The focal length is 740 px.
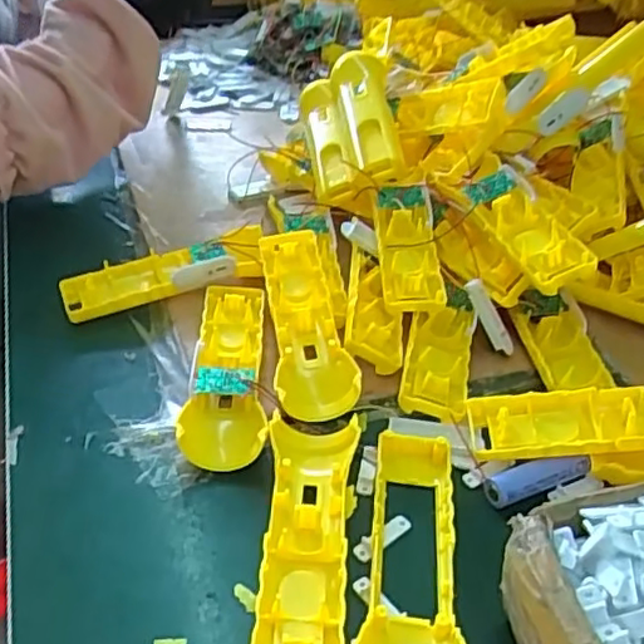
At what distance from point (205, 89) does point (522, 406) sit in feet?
2.088

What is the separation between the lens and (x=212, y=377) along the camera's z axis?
458mm

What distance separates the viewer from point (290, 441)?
1.476 feet

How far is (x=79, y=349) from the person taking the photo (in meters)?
0.526

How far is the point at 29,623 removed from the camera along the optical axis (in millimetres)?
353

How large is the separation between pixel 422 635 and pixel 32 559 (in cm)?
20.3

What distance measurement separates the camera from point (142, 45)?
0.678 metres

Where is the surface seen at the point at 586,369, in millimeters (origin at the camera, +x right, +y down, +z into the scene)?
(175, 31, 491)

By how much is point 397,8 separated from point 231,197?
0.495 meters

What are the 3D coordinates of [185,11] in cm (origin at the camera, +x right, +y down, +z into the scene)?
(-14.6, -33.1, 78.8)

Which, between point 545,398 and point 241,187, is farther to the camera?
point 241,187

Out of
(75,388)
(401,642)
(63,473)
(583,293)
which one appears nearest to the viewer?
(401,642)

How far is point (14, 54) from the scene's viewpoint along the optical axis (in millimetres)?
630

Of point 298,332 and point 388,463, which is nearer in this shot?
point 388,463

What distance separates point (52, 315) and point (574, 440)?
1.226 ft

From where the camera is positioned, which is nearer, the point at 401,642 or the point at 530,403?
the point at 401,642

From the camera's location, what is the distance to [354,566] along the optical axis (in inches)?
15.45

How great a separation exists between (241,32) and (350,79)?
1.432ft

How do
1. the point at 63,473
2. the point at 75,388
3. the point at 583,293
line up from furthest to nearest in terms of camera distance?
the point at 583,293
the point at 75,388
the point at 63,473

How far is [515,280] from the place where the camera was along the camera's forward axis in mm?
529

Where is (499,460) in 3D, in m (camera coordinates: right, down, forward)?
(0.106, 0.083, 0.444)

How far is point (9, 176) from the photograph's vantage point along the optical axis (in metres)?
0.618

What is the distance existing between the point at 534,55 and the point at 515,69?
0.019 m
